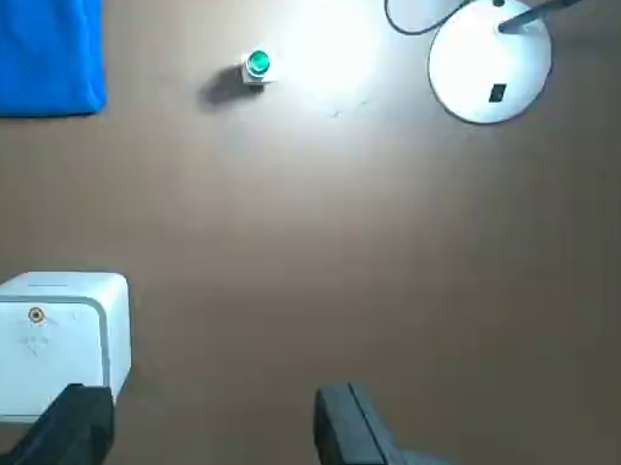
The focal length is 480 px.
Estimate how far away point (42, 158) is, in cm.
57.9
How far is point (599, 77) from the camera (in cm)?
55.8
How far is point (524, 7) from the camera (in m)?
0.53
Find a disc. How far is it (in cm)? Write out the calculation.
Pixel: (486, 74)
Opposite edges: (452, 19), (530, 105)
Span in pixels = sqrt((530 - 452)**2 + (105 - 19)**2) = 116 px
Physical span ~ 13.8 cm
Depth = focal length * physical span / span in pixels = 480 * 13.8 / 116 = 57.1 cm
